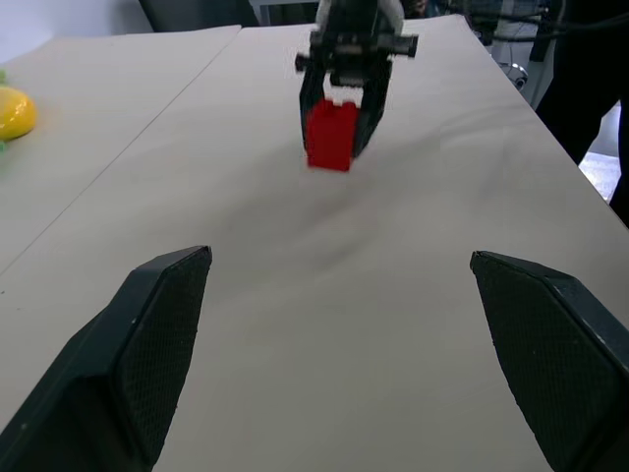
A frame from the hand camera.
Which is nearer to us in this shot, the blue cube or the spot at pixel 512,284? Blue cube not found.
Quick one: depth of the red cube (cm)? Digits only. 26
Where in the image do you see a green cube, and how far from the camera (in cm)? Can't see any green cube.
